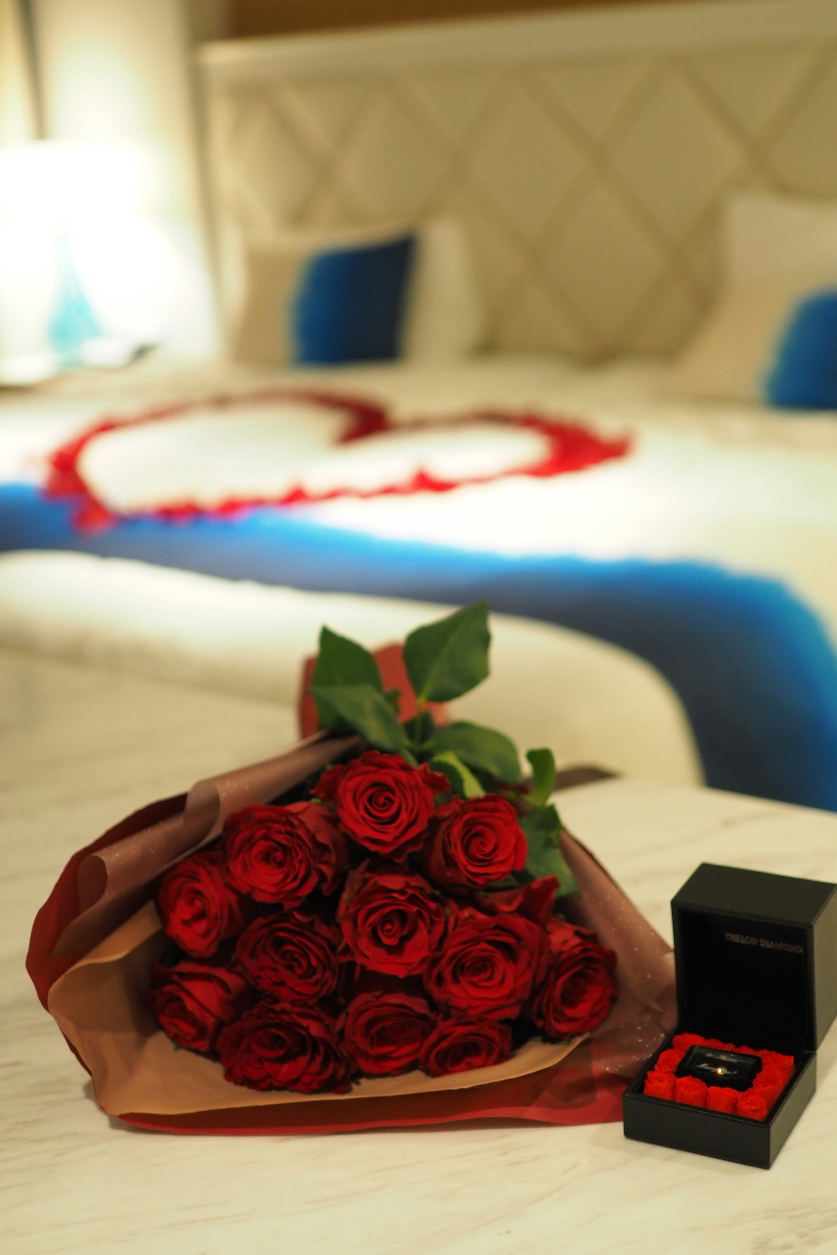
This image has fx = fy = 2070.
the bouquet of red roses @ 358,925 distance from lens: 38.2 inches
the point at 100,1047 depth (from camera): 40.2 inches
camera-to-brown wrapping paper @ 201,1079 distance: 40.4 inches
far object the blue pillow @ 353,304 vs the red rose @ 284,1051: The blue pillow
the ring inside box @ 719,1067 depth estimate: 37.7 inches
the point at 640,749 depth from viewpoint: 68.2 inches
the point at 170,540 distance from viewpoint: 89.3 inches
the point at 760,162 z-depth: 129.0 inches
